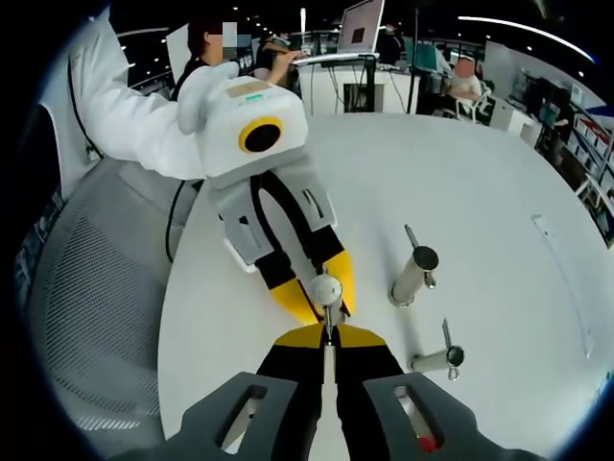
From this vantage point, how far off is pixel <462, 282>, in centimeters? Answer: It's roughly 16.6 cm from the lens.
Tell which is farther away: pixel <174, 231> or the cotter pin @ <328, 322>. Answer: Pixel <174, 231>, by depth.
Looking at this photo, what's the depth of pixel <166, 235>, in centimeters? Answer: 23.4 cm, roughly.
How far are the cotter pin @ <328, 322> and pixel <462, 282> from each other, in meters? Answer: approx 0.149 m
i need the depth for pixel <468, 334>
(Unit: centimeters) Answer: Roughly 13.2 cm from the viewpoint.
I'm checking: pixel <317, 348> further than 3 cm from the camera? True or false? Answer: true
